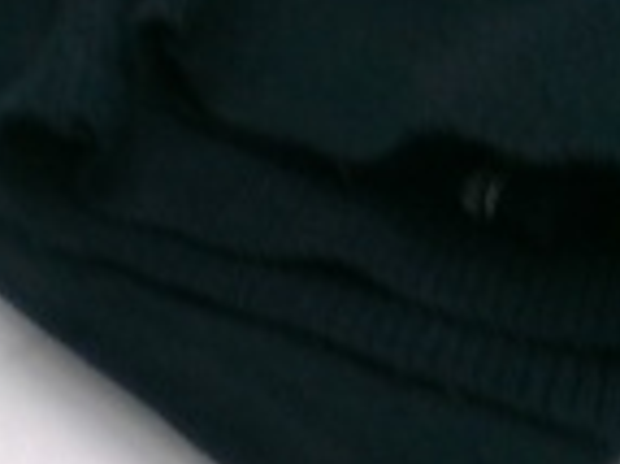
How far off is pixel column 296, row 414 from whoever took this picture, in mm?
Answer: 167 mm.
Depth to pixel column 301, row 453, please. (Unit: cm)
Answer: 16.3 cm.
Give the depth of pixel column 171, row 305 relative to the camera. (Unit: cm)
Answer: 18.1 cm.
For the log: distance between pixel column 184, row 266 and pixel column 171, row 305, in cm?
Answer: 0.9 cm.
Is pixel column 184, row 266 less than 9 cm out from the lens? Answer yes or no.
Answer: No.
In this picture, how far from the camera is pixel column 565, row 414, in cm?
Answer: 16.6 cm.
